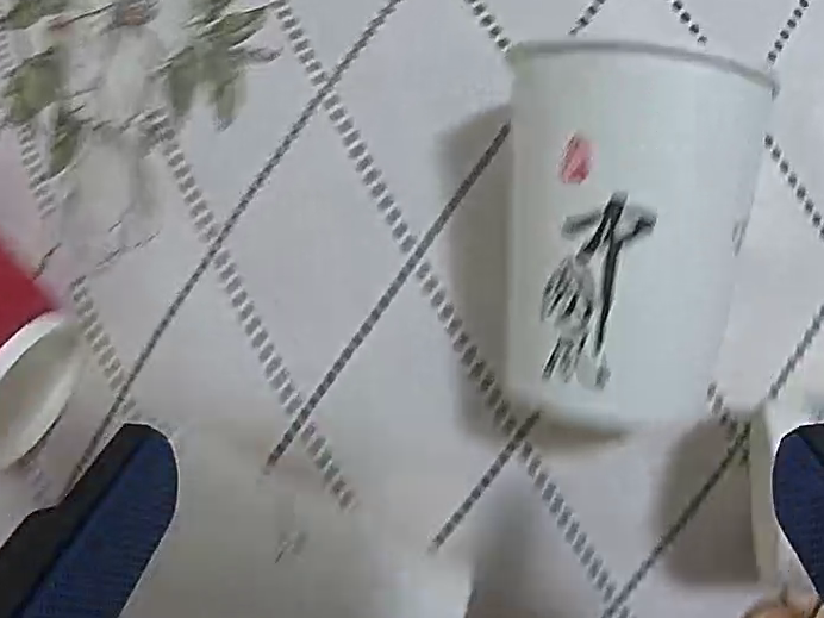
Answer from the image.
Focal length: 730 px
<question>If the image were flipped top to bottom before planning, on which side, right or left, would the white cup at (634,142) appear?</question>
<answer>right</answer>
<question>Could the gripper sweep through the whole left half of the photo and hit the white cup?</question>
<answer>no</answer>
